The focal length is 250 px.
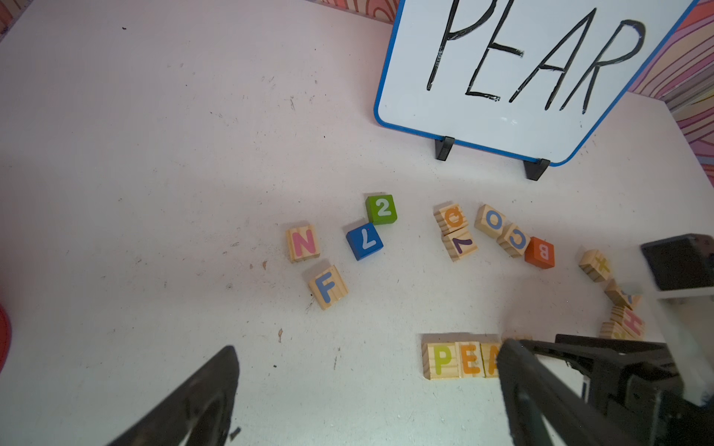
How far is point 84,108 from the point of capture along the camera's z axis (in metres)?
0.260

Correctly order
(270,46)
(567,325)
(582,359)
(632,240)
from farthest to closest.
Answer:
(632,240), (270,46), (567,325), (582,359)

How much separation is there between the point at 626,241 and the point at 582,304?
0.150 meters

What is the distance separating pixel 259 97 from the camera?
315mm

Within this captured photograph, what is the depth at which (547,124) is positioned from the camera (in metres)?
0.328

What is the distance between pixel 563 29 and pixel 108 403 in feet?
1.714

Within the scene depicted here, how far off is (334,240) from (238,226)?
0.098 m

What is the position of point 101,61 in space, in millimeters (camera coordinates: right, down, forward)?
(-291, -168, 283)

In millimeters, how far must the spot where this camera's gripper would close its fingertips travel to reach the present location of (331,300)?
143

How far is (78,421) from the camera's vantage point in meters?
0.180

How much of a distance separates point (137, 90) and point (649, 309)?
0.690m

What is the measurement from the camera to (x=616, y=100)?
1.022 feet

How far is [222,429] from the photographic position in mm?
86

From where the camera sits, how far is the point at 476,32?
0.867 feet

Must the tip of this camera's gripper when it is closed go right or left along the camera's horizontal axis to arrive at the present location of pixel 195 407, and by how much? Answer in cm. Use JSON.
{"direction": "left", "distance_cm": 4.8}

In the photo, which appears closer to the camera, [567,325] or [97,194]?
[97,194]

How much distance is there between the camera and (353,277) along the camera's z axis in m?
0.261

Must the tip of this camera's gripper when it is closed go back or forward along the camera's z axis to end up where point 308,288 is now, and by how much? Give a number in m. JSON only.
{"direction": "forward", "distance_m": 0.152}

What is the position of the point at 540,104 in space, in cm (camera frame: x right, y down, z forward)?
(23.0, -13.4, 31.3)

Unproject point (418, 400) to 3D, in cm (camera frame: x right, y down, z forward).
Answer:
(5.7, 16.0, 23.5)

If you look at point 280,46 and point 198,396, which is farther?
point 280,46

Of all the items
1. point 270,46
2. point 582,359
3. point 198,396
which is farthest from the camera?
point 270,46

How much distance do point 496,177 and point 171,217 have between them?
0.401 m

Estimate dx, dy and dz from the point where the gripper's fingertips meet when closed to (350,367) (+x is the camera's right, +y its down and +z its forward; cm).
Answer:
(-0.7, 7.8, 13.6)

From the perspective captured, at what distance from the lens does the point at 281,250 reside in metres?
0.254

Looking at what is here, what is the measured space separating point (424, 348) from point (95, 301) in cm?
29.2

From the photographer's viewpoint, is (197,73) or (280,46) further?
(280,46)
